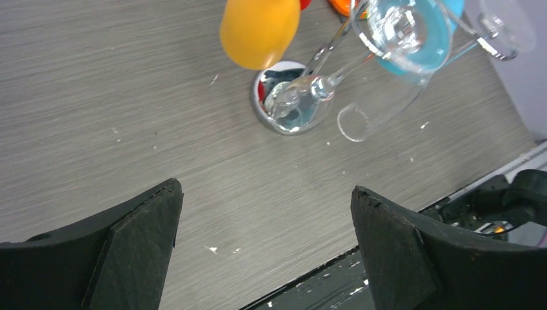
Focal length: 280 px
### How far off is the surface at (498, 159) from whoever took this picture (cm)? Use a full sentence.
By my estimate, the surface at (498, 159) is 63.1 cm from the camera.

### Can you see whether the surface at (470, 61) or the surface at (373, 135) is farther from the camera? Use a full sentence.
Comparing how far the surface at (470, 61) and the surface at (373, 135) are from the camera, the farther is the surface at (470, 61).

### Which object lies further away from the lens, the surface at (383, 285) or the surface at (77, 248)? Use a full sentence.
Ranking the surface at (383, 285) and the surface at (77, 248) by depth, the farther comes out as the surface at (383, 285).

